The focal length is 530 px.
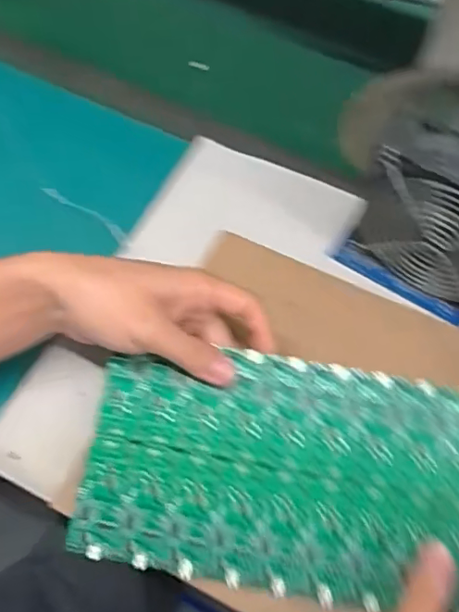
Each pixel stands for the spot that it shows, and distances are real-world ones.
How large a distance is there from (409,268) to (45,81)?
0.39 meters

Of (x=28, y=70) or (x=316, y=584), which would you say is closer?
(x=316, y=584)

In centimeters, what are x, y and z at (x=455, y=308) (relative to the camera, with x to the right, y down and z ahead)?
(17.9, 0.2, 40.2)

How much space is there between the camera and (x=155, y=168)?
0.51 meters

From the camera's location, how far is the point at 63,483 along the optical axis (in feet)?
1.19

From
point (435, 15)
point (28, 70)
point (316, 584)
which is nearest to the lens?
point (316, 584)

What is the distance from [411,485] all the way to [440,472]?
2.0cm

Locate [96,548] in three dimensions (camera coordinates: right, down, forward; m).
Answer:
(-0.079, 0.148, 0.334)

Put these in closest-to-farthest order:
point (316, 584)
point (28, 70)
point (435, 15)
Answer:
point (316, 584)
point (435, 15)
point (28, 70)

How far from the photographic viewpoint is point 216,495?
335mm

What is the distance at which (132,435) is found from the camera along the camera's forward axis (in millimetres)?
349

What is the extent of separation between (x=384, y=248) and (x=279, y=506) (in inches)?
8.01

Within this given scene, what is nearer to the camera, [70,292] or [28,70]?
[70,292]

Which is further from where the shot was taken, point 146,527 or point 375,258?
point 375,258

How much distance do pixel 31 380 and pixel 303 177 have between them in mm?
275

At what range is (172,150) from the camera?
1.623 feet

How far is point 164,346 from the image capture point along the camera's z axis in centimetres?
33.2

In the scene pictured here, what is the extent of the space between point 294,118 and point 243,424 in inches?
18.30

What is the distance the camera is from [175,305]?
0.34 metres

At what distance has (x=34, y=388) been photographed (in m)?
0.40

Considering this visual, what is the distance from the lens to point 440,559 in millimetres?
279

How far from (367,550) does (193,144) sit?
13.95 inches

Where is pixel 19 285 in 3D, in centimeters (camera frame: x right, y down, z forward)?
(-12.7, -1.2, 34.1)
